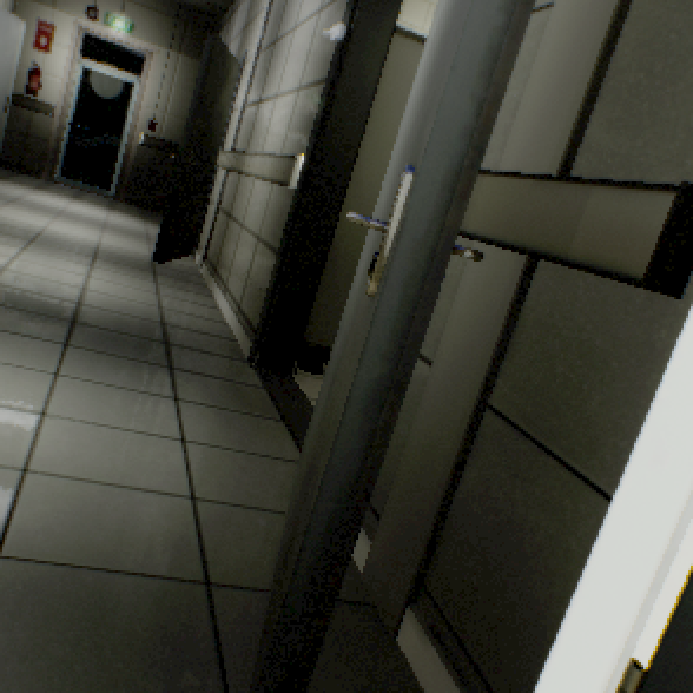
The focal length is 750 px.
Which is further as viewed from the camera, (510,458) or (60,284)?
(60,284)

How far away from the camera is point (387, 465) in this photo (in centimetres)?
225

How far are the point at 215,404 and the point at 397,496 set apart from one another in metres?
1.51

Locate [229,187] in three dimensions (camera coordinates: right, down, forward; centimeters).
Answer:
(-107, -145, 702)

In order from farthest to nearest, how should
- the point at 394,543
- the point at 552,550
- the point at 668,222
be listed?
1. the point at 394,543
2. the point at 552,550
3. the point at 668,222

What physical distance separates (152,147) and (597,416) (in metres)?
12.5

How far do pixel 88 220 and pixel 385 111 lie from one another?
18.6ft

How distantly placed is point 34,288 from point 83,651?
3.47 meters

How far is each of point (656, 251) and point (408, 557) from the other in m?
1.00

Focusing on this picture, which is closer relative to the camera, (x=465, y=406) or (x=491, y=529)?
(x=491, y=529)

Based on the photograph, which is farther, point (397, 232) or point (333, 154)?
point (333, 154)

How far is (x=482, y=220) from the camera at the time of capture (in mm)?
1950

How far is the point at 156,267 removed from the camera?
6.88 meters

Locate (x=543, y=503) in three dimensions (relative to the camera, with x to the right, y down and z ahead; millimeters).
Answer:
(394, 317, 1499)

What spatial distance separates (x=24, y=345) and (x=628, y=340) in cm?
280

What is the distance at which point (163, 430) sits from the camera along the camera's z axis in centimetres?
286

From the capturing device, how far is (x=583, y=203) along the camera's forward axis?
1.54 metres

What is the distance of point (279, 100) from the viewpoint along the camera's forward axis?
218 inches

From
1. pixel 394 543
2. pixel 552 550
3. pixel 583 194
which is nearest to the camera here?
pixel 552 550

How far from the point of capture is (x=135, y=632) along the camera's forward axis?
160cm

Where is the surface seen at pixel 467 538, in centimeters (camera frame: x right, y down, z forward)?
(28, 45, 173)

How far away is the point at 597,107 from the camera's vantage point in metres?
1.67

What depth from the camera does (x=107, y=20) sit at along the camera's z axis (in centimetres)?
1224
